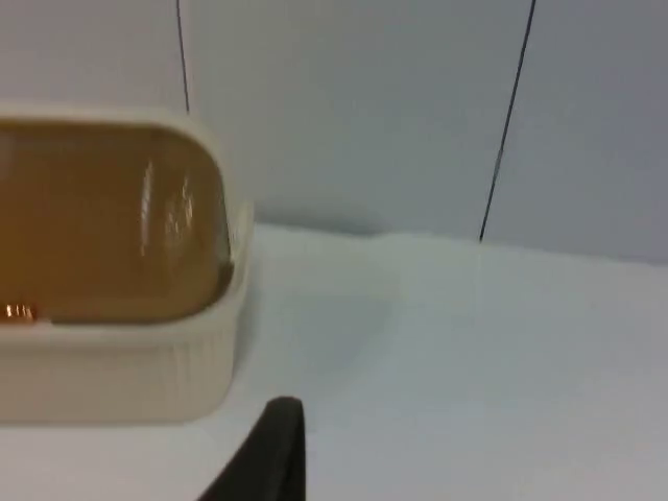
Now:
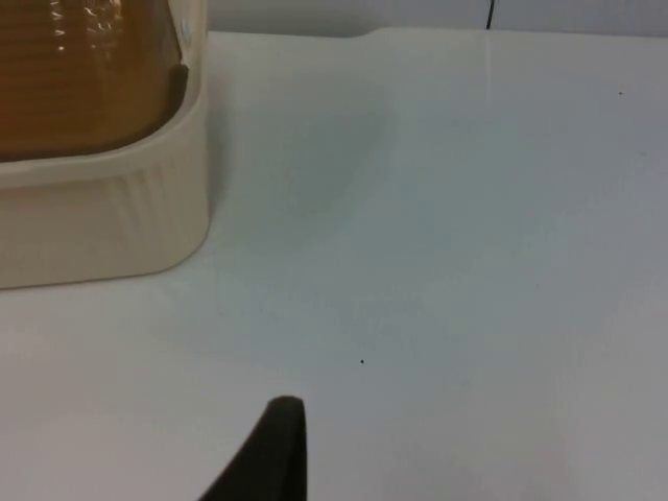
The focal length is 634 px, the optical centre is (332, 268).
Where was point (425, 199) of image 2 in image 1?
[418, 382]
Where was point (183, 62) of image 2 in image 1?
[231, 259]
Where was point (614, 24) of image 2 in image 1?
[588, 246]
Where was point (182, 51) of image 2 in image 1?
[231, 251]
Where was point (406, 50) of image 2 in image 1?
[411, 252]
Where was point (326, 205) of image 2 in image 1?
[332, 378]
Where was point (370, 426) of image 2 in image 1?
out of view
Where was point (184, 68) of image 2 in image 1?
[231, 262]
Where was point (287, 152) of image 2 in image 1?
[304, 329]
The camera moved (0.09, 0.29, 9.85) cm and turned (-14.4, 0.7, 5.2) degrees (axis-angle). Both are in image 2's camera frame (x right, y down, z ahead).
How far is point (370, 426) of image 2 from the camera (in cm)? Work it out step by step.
Same point in image 1: out of view, so can't triangulate
Depth by eye ≈ 41.7 cm
